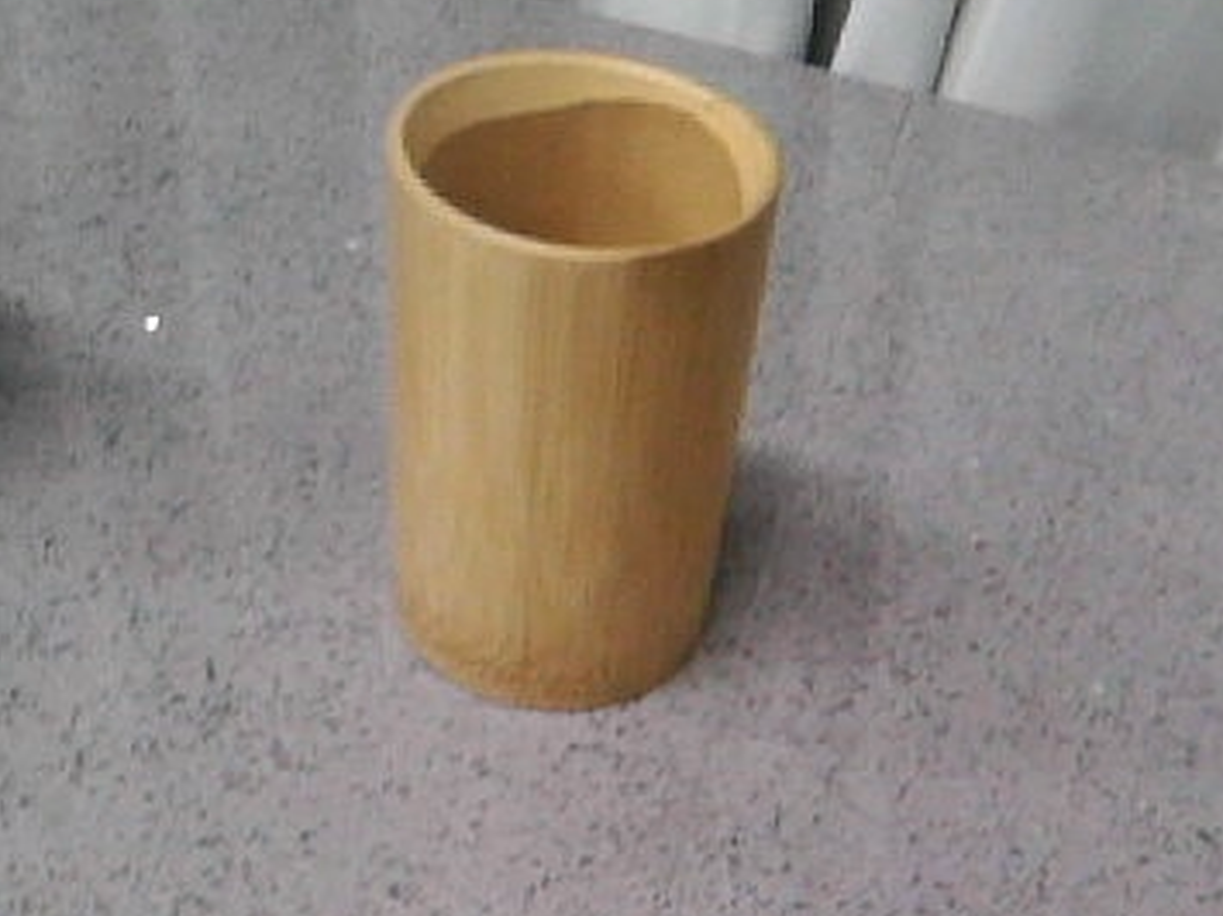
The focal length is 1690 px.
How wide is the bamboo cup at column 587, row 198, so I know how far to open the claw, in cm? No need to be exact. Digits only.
7
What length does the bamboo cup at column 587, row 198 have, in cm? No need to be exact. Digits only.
15
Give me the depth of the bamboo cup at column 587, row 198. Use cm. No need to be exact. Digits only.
39
